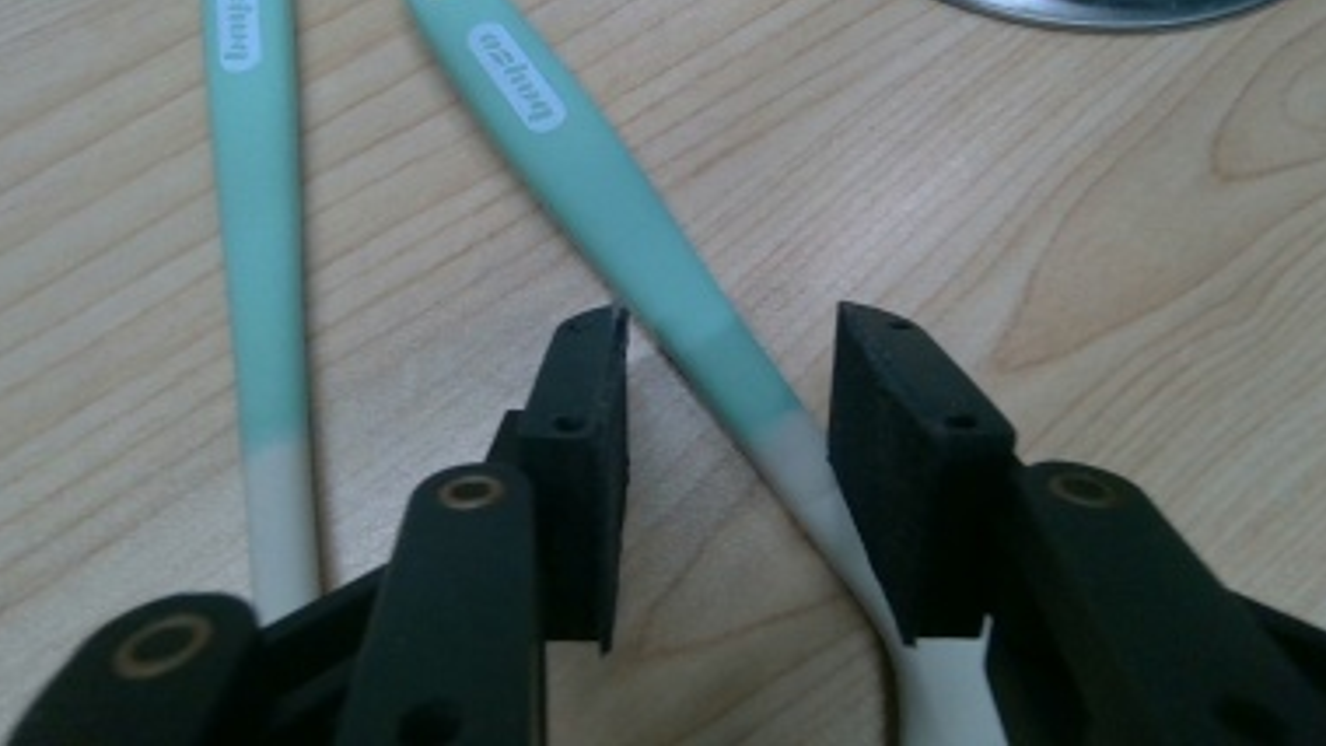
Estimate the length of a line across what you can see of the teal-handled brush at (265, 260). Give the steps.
Physical size ≈ 1.2 cm
Edges: (225, 263), (299, 259)
Size in the image = √((299 - 225)² + (263 - 259)²) = 74 px
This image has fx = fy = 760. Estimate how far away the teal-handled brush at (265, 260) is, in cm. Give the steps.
Depth = focal length · physical size / size in the image = 760 · 1.2 / 74 = 12.3 cm
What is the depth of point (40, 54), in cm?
13.6
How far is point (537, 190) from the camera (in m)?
0.125
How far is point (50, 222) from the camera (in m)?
0.126
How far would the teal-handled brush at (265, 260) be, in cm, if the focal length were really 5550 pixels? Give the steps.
Depth = focal length · physical size / size in the image = 5550 · 1.2 / 74 = 90.0 cm
